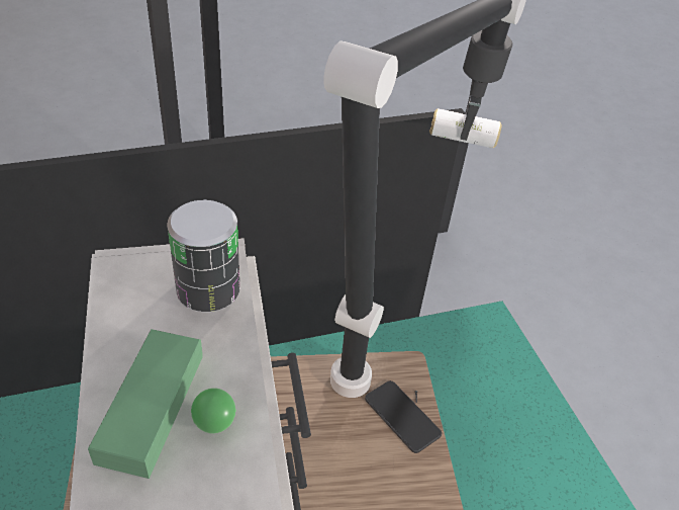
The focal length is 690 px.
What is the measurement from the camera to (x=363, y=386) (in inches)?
49.10

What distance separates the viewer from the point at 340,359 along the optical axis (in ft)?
4.21

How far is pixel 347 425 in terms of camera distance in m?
1.22

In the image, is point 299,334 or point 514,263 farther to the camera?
point 514,263

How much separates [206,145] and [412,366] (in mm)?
595

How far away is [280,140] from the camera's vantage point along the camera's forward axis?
4.650ft

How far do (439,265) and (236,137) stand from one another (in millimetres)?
1492

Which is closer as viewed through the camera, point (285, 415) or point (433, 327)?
point (285, 415)

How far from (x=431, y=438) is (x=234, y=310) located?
22.33 inches

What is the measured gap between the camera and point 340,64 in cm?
73.4

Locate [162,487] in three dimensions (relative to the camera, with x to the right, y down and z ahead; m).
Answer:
(-0.162, 0.212, 0.625)

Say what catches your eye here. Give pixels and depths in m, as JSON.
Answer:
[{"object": "block", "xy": [147, 404], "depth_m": 0.651}, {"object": "can", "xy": [204, 255], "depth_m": 0.714}, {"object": "phone", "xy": [403, 416], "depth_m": 1.235}]

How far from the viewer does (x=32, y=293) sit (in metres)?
1.49

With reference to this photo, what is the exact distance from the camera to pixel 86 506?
1.989 feet

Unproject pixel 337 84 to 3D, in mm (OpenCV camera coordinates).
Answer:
(-2, -183, 743)

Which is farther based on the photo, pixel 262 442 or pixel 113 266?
pixel 113 266

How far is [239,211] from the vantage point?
1515 millimetres

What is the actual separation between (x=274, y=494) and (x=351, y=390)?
2.039ft
